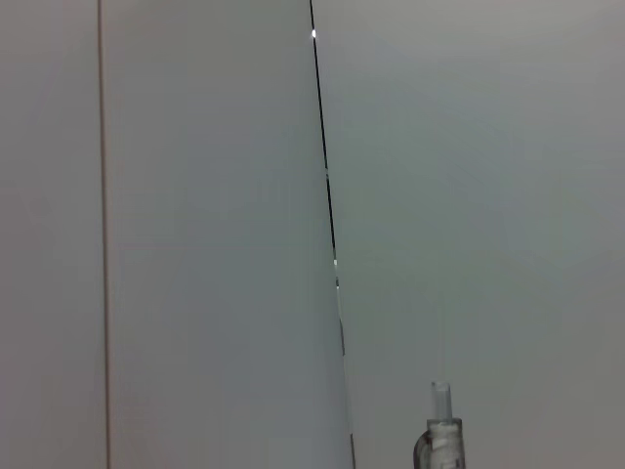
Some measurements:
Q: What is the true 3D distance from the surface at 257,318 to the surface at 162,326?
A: Around 5.6 in
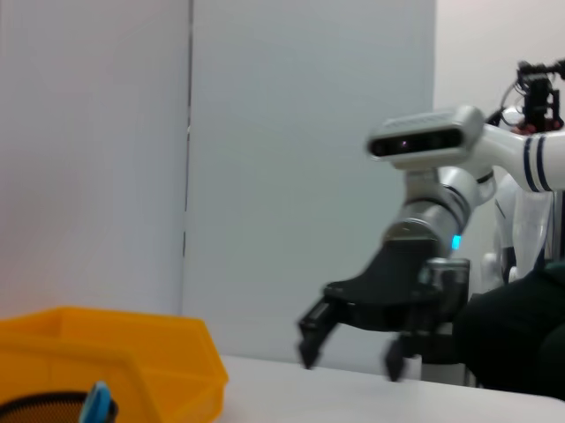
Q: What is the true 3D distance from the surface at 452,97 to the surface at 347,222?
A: Around 80.8 in
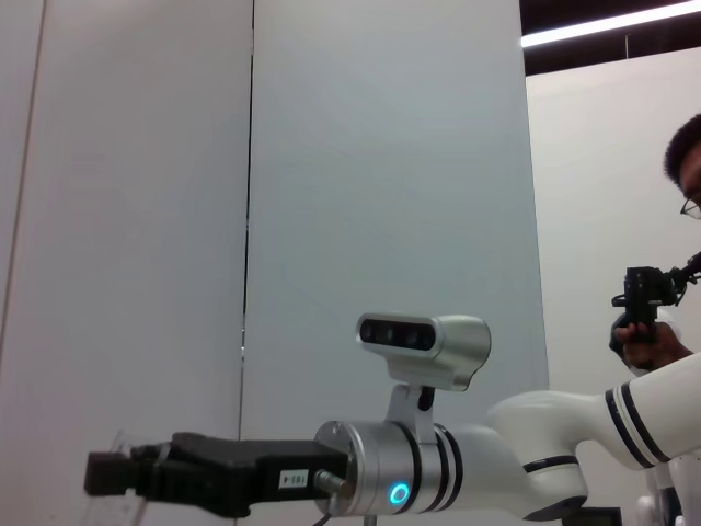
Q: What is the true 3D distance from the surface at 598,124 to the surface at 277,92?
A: Around 87.3 in
